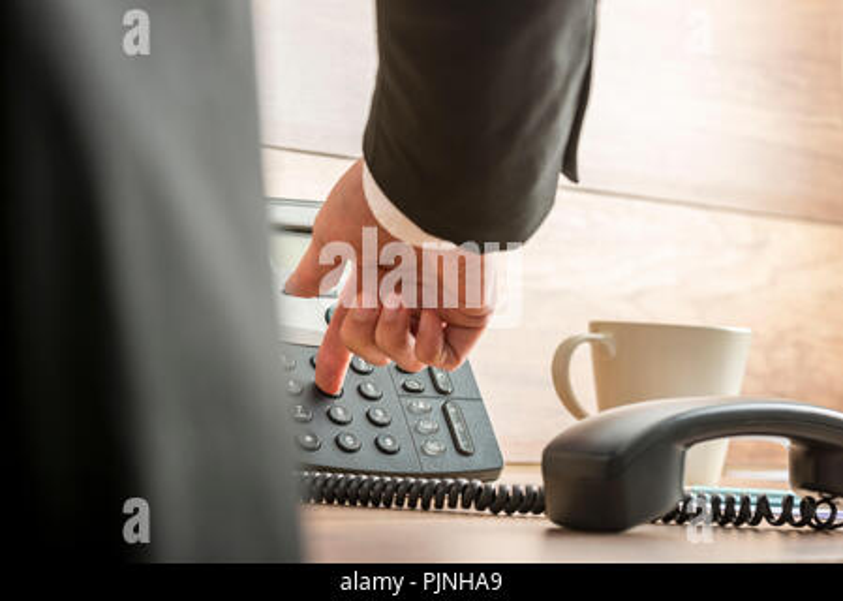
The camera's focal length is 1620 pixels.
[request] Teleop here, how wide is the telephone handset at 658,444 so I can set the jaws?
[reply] approx. 5.0 centimeters
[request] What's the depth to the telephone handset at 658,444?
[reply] approx. 82.0 centimeters
